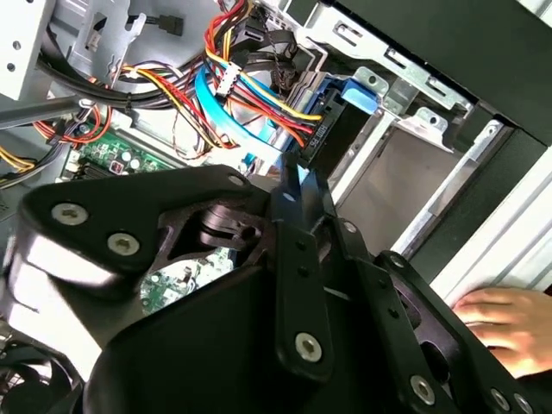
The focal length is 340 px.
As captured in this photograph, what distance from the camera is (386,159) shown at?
287 millimetres

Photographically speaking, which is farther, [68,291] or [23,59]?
[23,59]

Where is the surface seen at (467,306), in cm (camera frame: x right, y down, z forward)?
(21.2, 11.1, 37.1)

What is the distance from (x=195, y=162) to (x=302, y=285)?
25.3 cm

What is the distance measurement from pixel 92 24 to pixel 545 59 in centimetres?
26.3

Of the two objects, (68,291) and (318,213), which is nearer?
(68,291)

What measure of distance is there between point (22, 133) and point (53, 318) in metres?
0.317

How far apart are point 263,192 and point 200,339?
0.063m

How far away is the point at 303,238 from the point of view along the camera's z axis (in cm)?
9.8

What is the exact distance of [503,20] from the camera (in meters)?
0.133

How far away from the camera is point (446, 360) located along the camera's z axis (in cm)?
9.3

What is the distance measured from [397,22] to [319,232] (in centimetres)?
8.8

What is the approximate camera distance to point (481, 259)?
14.79 inches

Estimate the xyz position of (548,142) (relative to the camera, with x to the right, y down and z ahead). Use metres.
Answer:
(0.122, -0.028, 0.150)

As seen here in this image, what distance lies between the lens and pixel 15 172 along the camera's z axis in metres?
0.302

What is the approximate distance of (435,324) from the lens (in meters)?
0.101

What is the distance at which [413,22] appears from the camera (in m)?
0.133

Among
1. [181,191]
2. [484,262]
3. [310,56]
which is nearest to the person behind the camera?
[181,191]

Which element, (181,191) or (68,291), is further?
(181,191)

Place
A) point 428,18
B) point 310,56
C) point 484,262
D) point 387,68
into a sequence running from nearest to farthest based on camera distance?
point 428,18 < point 387,68 < point 310,56 < point 484,262

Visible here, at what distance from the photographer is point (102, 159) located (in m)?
0.310

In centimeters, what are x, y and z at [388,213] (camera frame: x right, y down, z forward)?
(8.2, 0.6, 24.6)
